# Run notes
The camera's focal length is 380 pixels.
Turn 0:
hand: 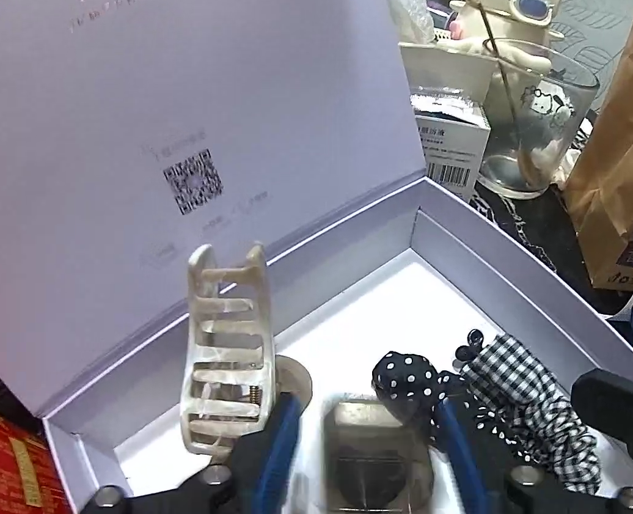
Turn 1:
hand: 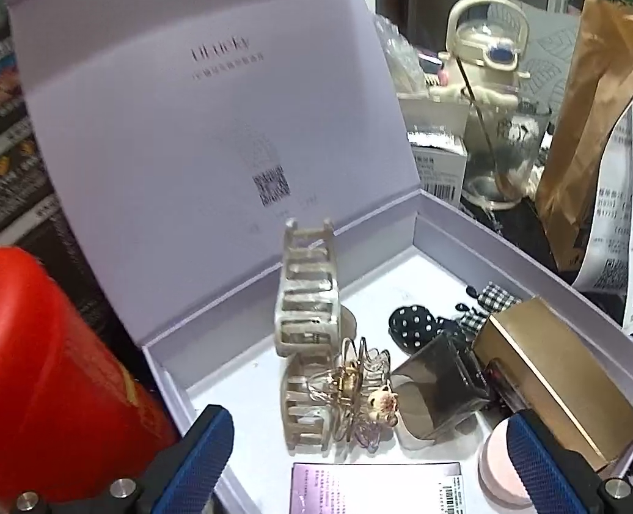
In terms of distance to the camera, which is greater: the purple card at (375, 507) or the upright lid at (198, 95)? The upright lid
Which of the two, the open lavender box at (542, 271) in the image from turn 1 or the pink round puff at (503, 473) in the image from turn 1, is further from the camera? The open lavender box
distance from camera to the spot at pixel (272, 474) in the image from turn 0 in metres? 0.079 m
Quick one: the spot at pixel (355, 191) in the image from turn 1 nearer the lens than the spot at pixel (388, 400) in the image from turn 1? No
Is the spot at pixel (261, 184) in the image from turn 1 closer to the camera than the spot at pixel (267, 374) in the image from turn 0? No
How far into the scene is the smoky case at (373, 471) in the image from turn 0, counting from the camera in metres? 0.144 m
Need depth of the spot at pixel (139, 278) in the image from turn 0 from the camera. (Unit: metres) 0.131 m
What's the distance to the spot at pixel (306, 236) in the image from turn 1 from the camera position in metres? 0.210 m
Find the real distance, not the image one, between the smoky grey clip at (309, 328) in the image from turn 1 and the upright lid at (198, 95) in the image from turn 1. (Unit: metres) 0.142 m
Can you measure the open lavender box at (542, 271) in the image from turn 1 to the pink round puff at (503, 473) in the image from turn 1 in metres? 0.127 m
